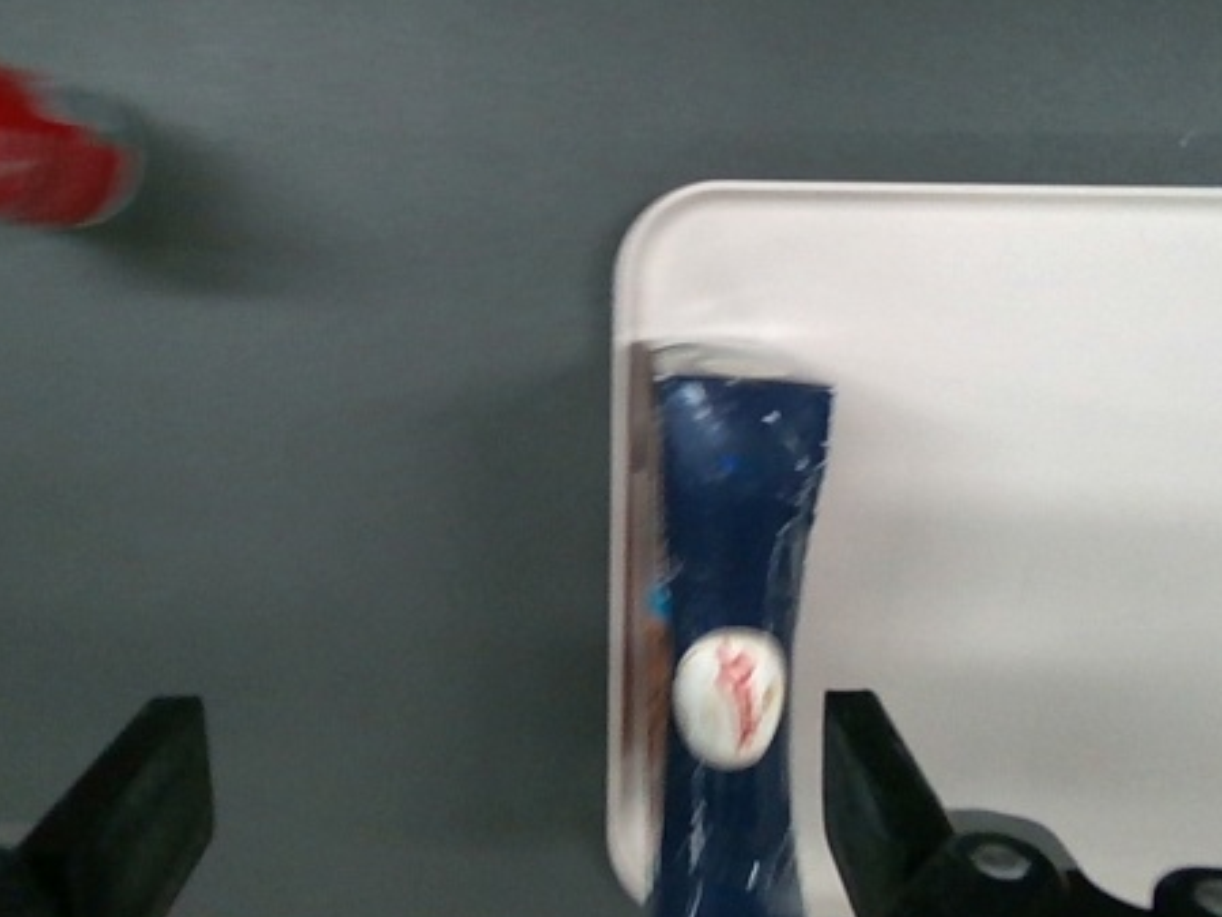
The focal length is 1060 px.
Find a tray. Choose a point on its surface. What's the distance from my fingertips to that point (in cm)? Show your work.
Where the fingertips would meet: at (506, 695), depth: about 16.3 cm
Tray: at (1130, 553), depth: about 36.5 cm
Ahead = object depth - fingertip depth = 36.5 - 16.3 = 20.2 cm
Right of the fingertips: about 20.2 cm
Down from the fingertips: about 1.6 cm
Straight-line distance = sqrt(ahead^2 + right^2 + down^2) = sqrt(20.2^2 + 20.2^2 + 1.6^2) = 28.6 cm
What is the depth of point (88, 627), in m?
0.38
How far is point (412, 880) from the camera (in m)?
0.40
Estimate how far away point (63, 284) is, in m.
0.36
